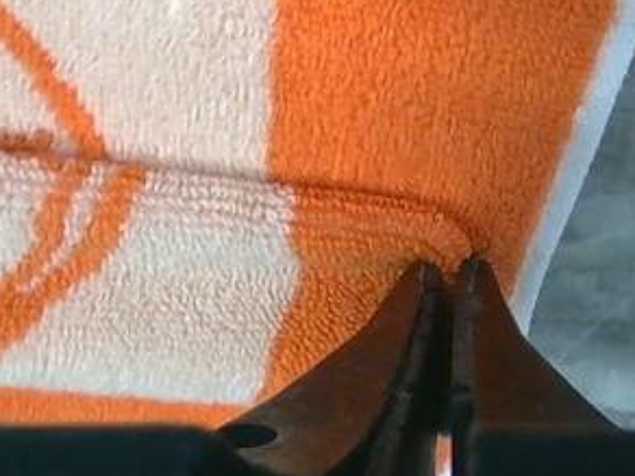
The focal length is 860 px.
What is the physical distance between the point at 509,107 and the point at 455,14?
19 millimetres

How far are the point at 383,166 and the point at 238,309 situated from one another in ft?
0.13

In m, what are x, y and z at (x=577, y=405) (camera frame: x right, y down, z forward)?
(0.026, 0.017, 0.084)

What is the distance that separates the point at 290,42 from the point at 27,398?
89 mm

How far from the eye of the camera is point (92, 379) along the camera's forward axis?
0.581 ft

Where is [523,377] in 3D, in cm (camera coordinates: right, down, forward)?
(2.2, 1.5, 9.2)

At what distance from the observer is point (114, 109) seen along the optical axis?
154 mm

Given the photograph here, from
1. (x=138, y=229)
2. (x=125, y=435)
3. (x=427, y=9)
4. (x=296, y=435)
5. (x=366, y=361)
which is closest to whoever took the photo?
(x=125, y=435)

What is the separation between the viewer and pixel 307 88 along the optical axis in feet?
0.49

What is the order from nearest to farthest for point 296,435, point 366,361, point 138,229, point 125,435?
point 125,435
point 296,435
point 366,361
point 138,229

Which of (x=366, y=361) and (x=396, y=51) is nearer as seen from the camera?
(x=366, y=361)

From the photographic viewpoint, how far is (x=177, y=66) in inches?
5.85

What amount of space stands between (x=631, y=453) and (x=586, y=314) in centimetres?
14.0

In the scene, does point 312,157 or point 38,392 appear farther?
point 38,392

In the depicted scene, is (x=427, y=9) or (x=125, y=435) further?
(x=427, y=9)

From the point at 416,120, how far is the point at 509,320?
0.05 meters

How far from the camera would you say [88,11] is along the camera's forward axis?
146 mm

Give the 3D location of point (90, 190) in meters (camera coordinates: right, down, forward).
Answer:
(-0.039, -0.009, 0.160)

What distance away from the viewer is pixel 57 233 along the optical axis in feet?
0.54

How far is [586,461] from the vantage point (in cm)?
3.3

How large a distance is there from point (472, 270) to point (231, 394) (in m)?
0.06

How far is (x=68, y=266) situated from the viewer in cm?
16.5

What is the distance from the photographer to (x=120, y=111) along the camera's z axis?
15.4 centimetres
